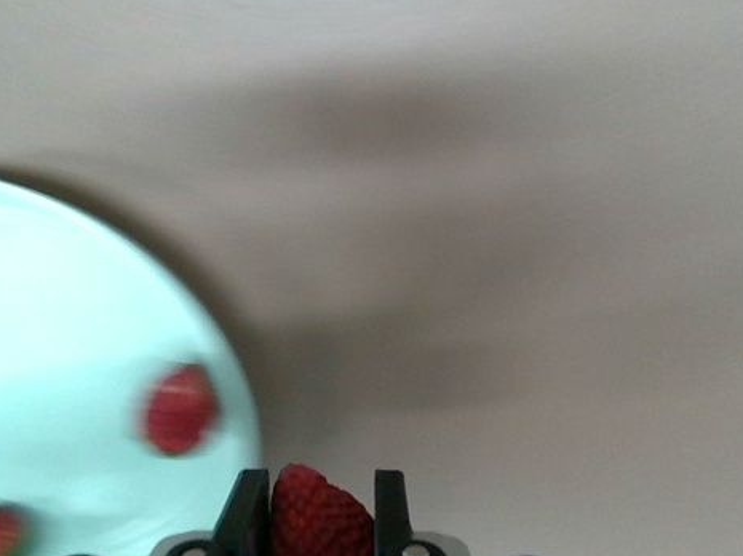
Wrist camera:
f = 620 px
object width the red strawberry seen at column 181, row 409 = 2 centimeters
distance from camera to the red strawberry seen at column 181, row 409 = 22 centimeters
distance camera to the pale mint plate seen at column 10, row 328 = 24 centimeters
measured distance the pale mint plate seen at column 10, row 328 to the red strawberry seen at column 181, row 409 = 8 centimeters
